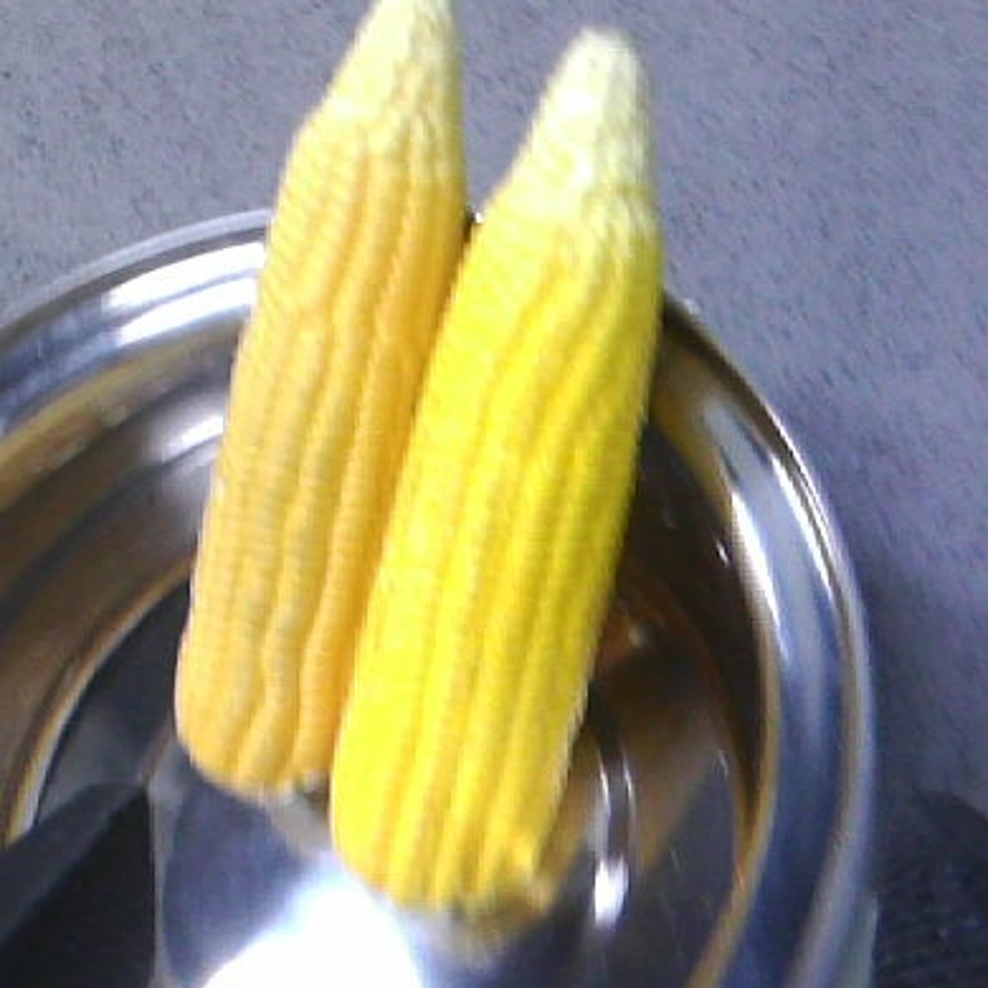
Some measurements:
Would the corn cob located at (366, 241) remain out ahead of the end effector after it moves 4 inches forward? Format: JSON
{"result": true}
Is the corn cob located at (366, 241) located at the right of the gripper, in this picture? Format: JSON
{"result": false}
